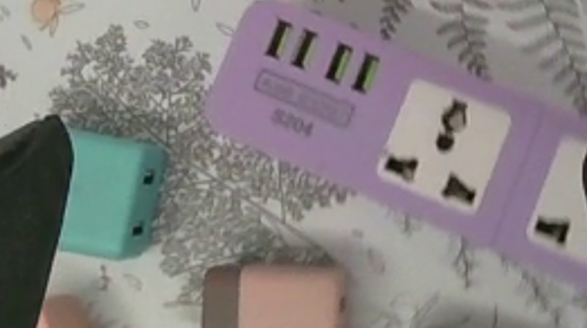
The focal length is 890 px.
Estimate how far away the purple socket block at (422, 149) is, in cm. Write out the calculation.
Real size ≈ 4.8 cm
Edges: (398, 210), (456, 69)
Size in the image = √((456 − 398)² + (210 − 69)²) = 152 px
Depth = focal length × real size / size in the image = 890 × 4.8 / 152 = 28.1 cm
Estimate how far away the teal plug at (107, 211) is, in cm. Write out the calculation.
Real size ≈ 4.0 cm
Edges: (101, 257), (119, 137)
Size in the image = √((119 − 101)² + (257 − 137)²) = 121 px
Depth = focal length × real size / size in the image = 890 × 4.0 / 121 = 29.4 cm
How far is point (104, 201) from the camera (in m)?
0.298
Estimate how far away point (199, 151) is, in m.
0.322
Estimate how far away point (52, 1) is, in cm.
34.3
